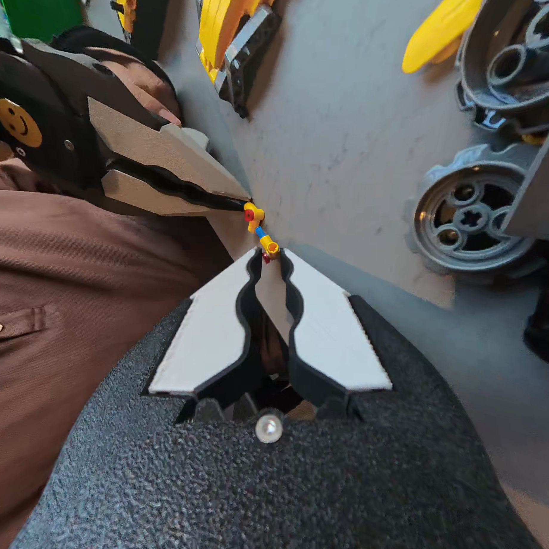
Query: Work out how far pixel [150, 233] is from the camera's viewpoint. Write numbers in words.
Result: Twenty-nine centimetres
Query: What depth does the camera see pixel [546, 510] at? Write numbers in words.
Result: Eight centimetres
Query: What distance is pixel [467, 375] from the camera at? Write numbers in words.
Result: Nine centimetres
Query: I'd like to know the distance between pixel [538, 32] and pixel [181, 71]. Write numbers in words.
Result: Twenty-four centimetres
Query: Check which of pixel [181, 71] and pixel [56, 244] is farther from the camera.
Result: Pixel [56, 244]
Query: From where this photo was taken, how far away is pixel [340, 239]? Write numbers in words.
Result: Twelve centimetres
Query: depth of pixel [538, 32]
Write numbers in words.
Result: Five centimetres
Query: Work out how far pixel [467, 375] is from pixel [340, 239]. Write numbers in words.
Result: Eight centimetres
